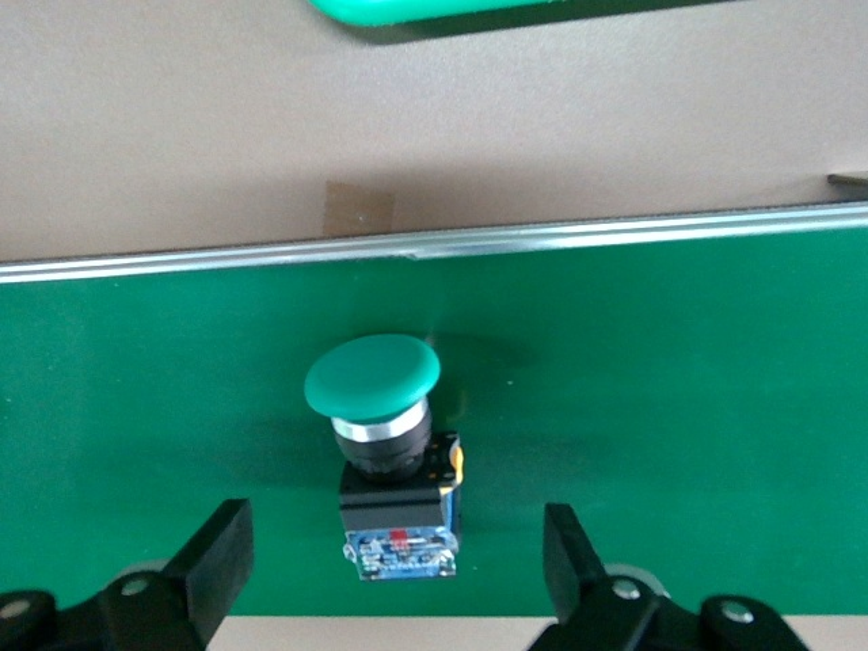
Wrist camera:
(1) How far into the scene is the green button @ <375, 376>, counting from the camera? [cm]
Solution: Roughly 14.8 cm from the viewpoint.
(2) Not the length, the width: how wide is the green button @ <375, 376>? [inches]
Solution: Probably around 1.5 in.
